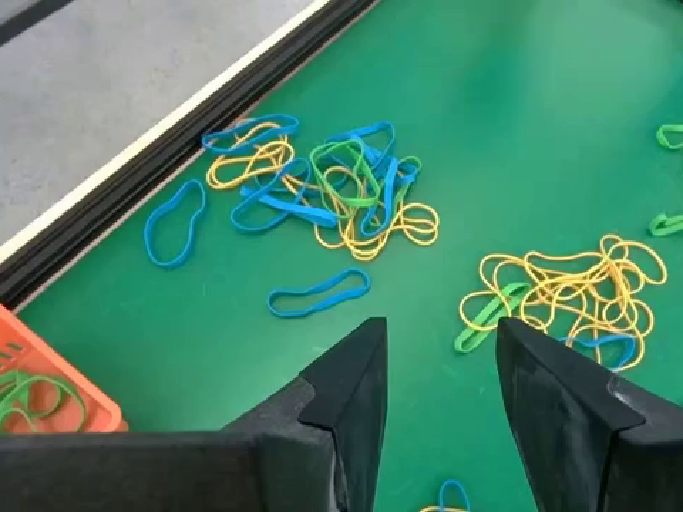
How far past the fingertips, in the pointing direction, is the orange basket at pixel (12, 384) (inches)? 5.8 inches
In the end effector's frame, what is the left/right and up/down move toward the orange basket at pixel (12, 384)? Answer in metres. left: 0.257 metres, then down: 0.118 metres
